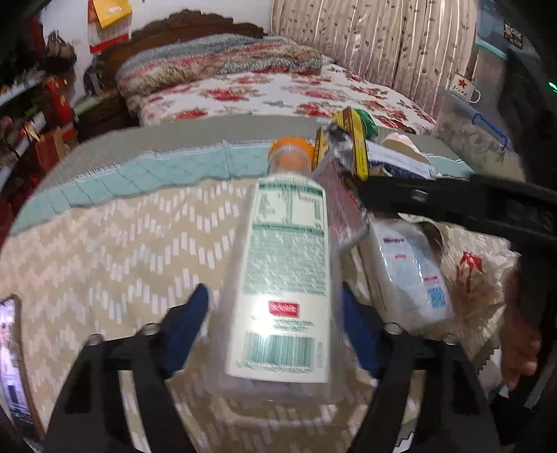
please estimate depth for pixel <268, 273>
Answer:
The camera is 9.3 centimetres from pixel <268, 273>.
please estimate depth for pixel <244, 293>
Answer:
The camera is 8.8 centimetres from pixel <244, 293>.
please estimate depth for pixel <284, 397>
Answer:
The camera is 7.0 centimetres from pixel <284, 397>.
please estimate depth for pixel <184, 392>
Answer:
The camera is 9.8 centimetres from pixel <184, 392>.
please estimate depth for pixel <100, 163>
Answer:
The camera is 24.6 centimetres from pixel <100, 163>.
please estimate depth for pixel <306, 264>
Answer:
The camera is 9.7 centimetres from pixel <306, 264>.
